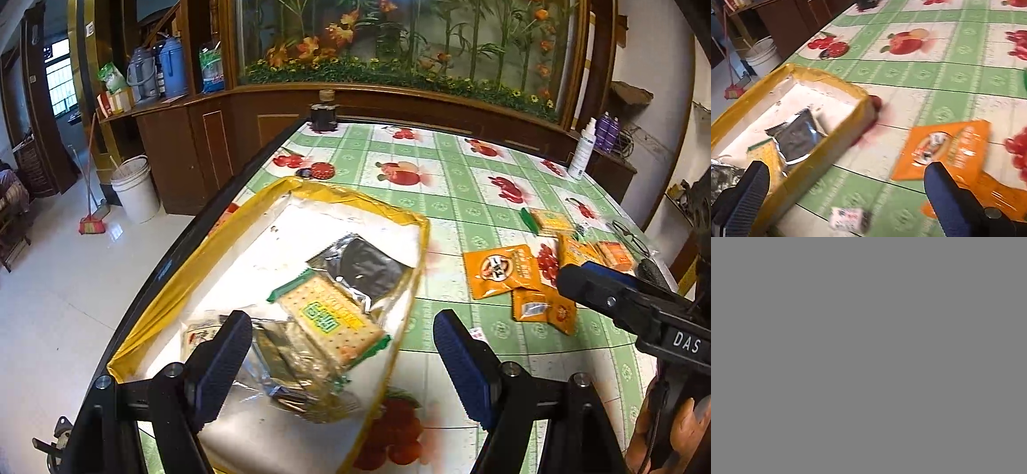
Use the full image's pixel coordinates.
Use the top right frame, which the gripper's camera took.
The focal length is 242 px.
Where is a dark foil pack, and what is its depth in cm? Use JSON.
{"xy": [796, 138], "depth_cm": 27.3}
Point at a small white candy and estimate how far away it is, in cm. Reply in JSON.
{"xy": [849, 220], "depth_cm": 18.8}
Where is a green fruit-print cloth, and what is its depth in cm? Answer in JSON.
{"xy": [957, 50], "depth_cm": 33.3}
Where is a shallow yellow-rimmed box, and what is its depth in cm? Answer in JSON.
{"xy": [823, 77], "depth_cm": 33.7}
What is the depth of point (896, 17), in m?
0.491
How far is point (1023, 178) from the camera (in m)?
0.162
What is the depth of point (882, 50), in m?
0.405
